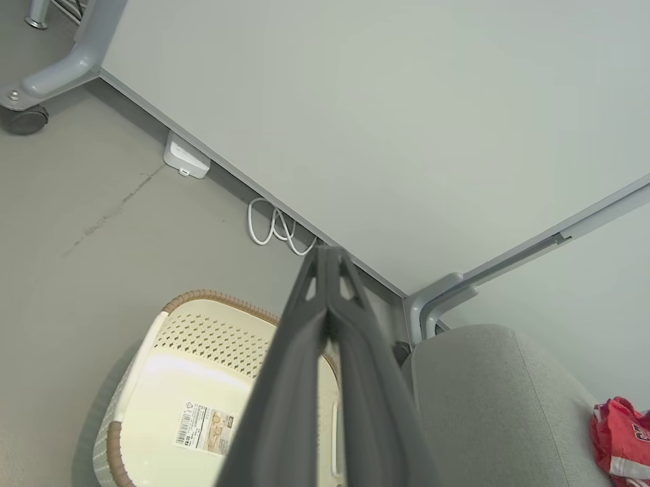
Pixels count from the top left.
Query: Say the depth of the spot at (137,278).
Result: approximately 53.7 cm
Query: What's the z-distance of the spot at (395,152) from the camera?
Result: approximately 67.1 cm
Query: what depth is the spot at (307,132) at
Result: approximately 66.1 cm
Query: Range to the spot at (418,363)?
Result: approximately 71.5 cm
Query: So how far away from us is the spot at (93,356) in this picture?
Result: approximately 44.2 cm
